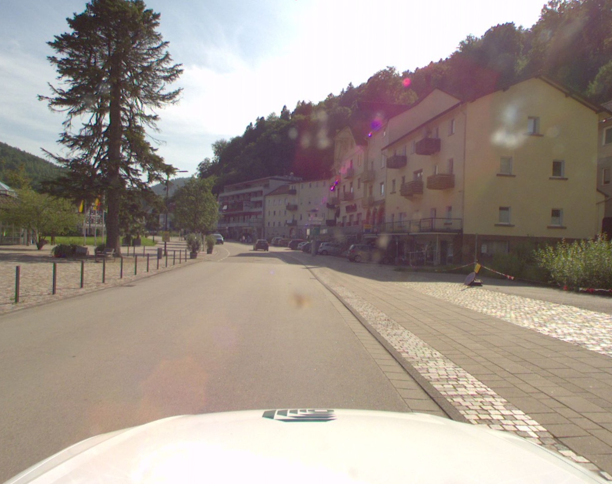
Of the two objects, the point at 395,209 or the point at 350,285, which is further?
the point at 395,209

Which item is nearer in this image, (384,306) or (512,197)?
(384,306)

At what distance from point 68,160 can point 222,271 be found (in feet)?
48.6

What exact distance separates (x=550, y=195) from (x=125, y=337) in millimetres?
34901

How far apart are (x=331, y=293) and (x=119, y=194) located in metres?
21.5

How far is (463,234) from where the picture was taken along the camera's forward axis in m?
32.9

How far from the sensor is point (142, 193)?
2690 centimetres

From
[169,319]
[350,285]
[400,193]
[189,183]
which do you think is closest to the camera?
[169,319]

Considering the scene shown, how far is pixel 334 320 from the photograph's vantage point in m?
8.96

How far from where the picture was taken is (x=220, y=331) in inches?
308

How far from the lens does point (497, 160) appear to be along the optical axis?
3337cm

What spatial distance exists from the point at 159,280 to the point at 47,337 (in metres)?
10.4

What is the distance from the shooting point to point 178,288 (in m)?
15.1

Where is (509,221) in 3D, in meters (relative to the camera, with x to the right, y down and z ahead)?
(15.35, -1.57, 33.85)

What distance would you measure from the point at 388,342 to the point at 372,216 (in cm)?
4816

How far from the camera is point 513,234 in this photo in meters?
33.6

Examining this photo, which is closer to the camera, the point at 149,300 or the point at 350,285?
the point at 149,300

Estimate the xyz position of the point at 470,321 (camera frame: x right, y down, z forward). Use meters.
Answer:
(3.25, 1.56, 8.83)

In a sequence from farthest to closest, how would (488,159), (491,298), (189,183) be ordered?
1. (189,183)
2. (488,159)
3. (491,298)

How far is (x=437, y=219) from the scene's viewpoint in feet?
122

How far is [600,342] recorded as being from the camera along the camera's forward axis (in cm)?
682

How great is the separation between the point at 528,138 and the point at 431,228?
10035 mm

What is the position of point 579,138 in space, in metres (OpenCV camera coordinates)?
(21.00, -7.86, 34.57)
